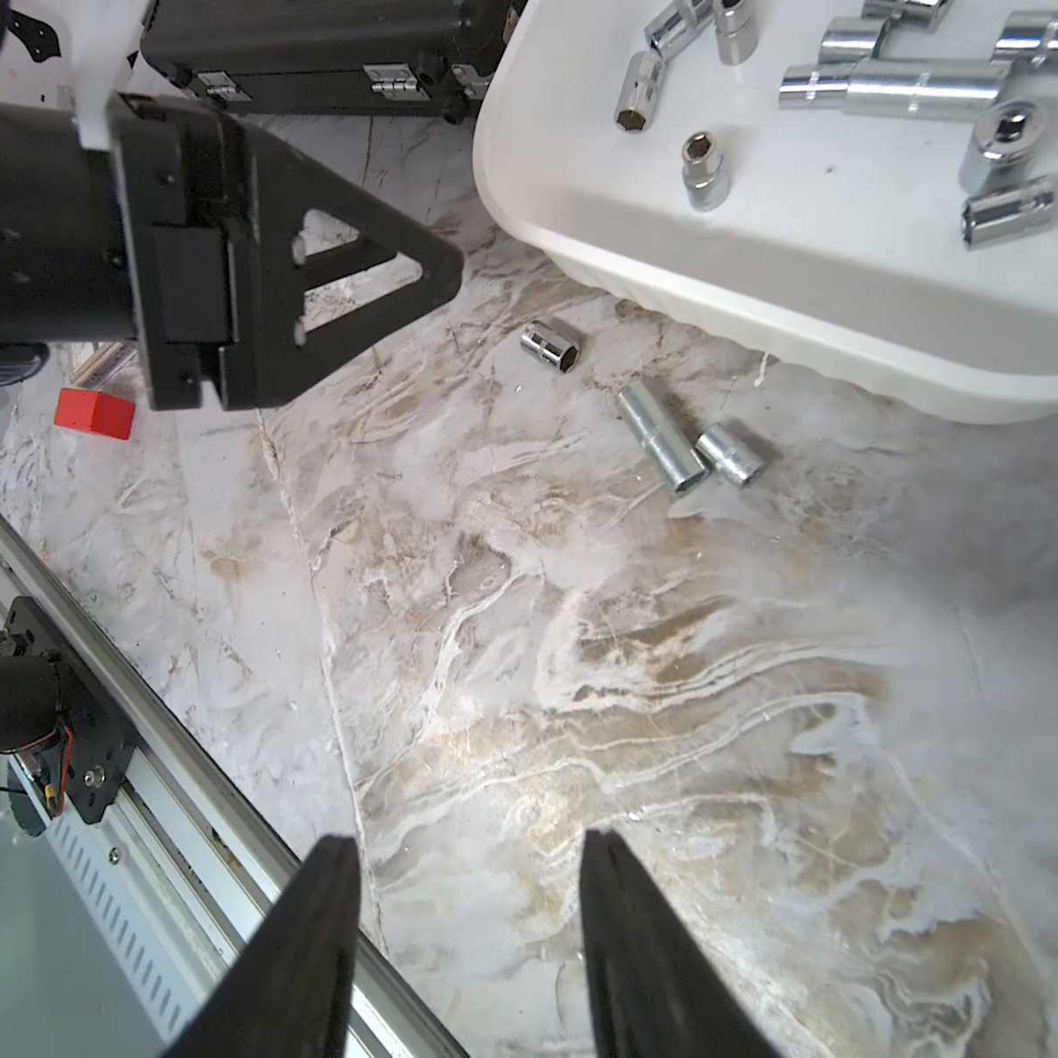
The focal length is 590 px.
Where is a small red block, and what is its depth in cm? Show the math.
Pixel: (93, 413)
Endpoints: (57, 405), (132, 420)
Size in the image = √((132 - 57)² + (420 - 405)²) = 76 px
Actual size ≈ 5.8 cm
Distance from the camera = focal length · actual size / size in the image = 590 · 5.8 / 76 = 45.0 cm
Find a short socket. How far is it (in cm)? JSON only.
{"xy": [704, 160], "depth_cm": 23.5}
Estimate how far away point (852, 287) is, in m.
0.228
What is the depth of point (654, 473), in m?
0.259
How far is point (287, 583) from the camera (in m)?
0.361
